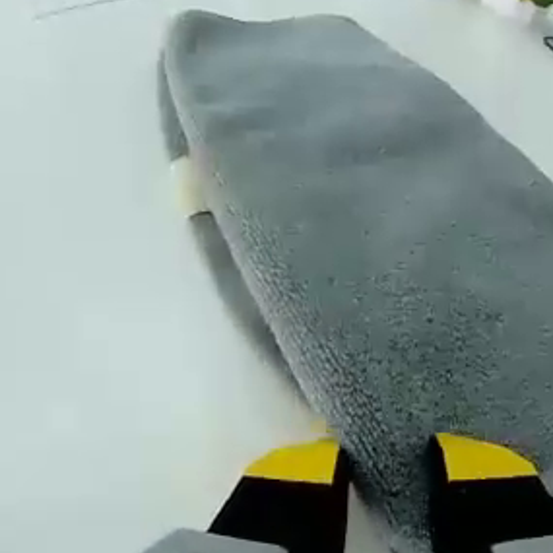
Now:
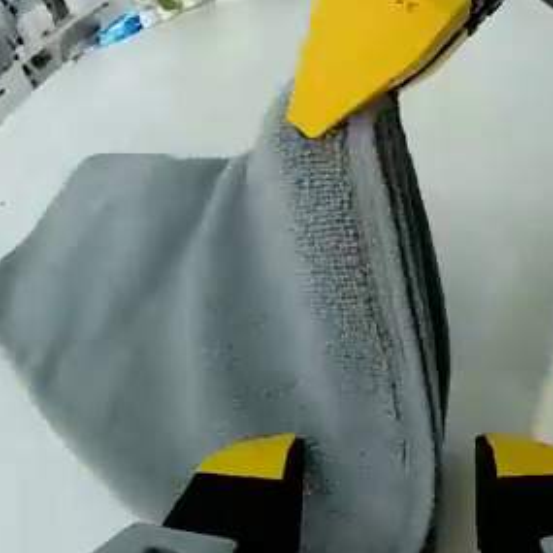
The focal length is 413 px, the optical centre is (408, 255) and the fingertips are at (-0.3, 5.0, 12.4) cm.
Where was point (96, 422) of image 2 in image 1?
[253, 208]
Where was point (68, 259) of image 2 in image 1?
[302, 68]
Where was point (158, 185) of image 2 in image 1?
[426, 92]
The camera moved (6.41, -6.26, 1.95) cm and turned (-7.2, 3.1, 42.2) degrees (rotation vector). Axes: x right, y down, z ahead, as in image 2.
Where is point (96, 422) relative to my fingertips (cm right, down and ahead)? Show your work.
Match in image 1: (253, 208)
Lens distortion: too large to triangulate
Depth ≈ 13.6 cm
Right of the camera ≈ -14.2 cm
Down from the camera ≈ 7.6 cm
Offset = (right, down, depth) − fingertips = (-14.2, 7.6, 13.6) − (-0.3, 5.0, 12.4) = (-13.9, 2.6, 1.2) cm
Between the fingers? no
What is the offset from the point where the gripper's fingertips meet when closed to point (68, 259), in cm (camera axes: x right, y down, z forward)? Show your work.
Match in image 1: (302, 68)
Lens distortion: too large to triangulate
Depth ≈ 20.0 cm
Right of the camera ≈ -22.0 cm
Down from the camera ≈ 0.3 cm
Offset = (right, down, depth) − fingertips = (-22.0, 0.3, 20.0) − (-0.3, 5.0, 12.4) = (-21.7, -4.7, 7.6) cm
Between the fingers? no
